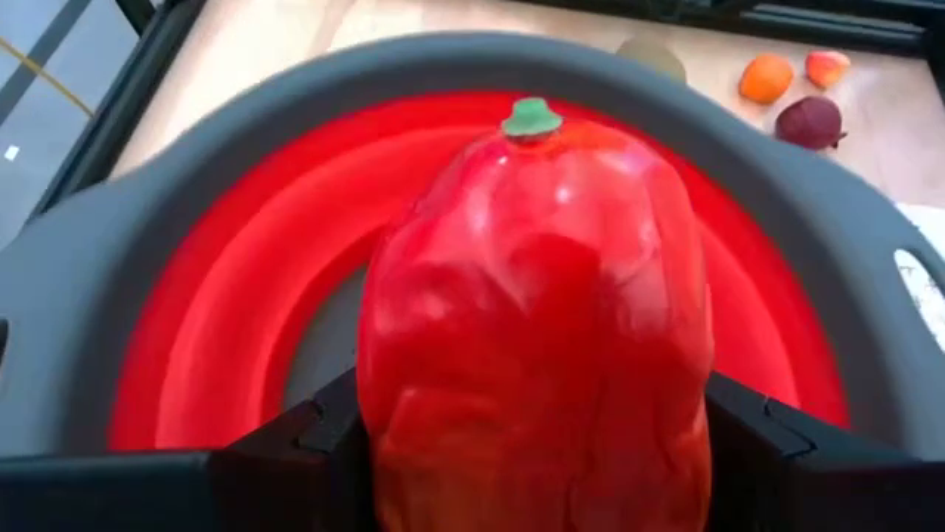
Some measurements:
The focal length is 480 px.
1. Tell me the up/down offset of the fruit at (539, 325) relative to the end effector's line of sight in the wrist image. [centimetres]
Up: 2.7 centimeters.
